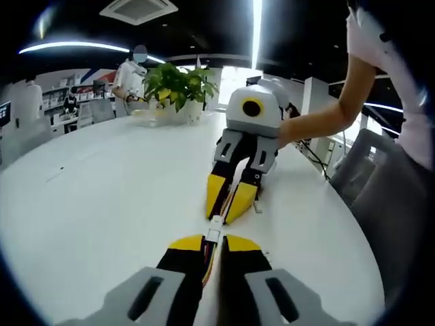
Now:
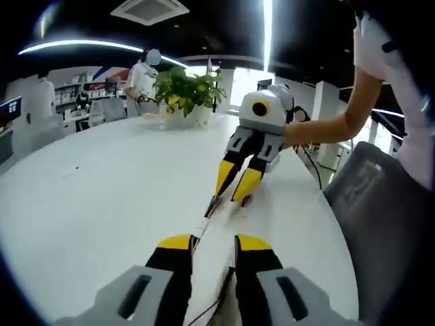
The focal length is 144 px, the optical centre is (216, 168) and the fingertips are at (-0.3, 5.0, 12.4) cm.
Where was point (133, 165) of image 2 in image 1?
[123, 162]
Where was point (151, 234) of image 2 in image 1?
[148, 234]
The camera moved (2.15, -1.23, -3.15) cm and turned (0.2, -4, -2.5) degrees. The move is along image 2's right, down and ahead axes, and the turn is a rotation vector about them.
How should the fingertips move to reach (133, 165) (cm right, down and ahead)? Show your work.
In image 1: (123, 162)
Lens distortion: too large to triangulate
Depth by eye ≈ 29.6 cm
Right of the camera ≈ -19.5 cm
Down from the camera ≈ -0.8 cm
Offset = (right, down, depth) - fingertips = (-19.5, -0.8, 29.6) - (-0.3, 5.0, 12.4) = (-19.2, -5.8, 17.2) cm
If I closed now, would that point be between the fingertips? no
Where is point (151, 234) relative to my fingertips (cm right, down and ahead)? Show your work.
In image 1: (148, 234)
Lens distortion: too large to triangulate
Depth by eye ≈ 14.8 cm
Right of the camera ≈ -8.0 cm
Down from the camera ≈ 8.0 cm
Offset = (right, down, depth) - fingertips = (-8.0, 8.0, 14.8) - (-0.3, 5.0, 12.4) = (-7.7, 3.0, 2.4) cm
If I closed now, would that point be between the fingertips? no
